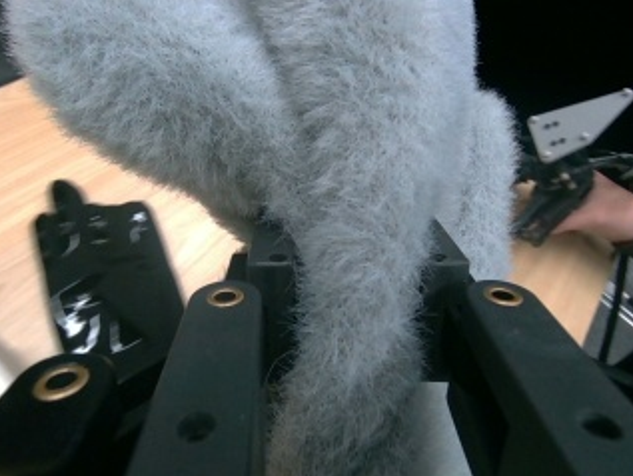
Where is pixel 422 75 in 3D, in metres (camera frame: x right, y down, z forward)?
(0.023, -0.035, 0.093)

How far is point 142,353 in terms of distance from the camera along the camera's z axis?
32.2 cm

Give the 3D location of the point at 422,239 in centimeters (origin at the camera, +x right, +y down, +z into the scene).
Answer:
(2.2, 0.0, 9.1)

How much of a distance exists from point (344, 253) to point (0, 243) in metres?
0.370

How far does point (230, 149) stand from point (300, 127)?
0.052 feet

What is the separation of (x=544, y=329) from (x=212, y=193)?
0.073 meters

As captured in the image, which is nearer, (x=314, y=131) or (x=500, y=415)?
(x=500, y=415)

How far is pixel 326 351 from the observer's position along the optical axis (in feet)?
0.275

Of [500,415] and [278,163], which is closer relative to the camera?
[500,415]

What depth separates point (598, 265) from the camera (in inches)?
20.14

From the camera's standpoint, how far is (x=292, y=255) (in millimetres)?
89

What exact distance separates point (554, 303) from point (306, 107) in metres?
0.462

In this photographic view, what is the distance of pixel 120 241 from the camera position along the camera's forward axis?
0.360 meters

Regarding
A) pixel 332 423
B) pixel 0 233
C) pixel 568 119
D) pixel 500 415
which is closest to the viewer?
pixel 500 415

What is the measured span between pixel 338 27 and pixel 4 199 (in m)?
0.388

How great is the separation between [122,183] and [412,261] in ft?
1.243

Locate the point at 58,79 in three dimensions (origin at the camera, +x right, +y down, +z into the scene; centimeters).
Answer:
(-5.2, -3.2, 8.6)

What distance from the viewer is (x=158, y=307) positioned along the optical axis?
1.117ft

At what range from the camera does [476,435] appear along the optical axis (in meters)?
0.070

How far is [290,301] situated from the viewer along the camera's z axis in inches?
3.42

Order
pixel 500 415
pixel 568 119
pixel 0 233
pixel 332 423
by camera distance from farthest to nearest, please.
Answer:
pixel 568 119 > pixel 0 233 > pixel 332 423 > pixel 500 415

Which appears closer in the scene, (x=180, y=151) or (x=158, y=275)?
(x=180, y=151)

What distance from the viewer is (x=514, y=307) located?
0.074m
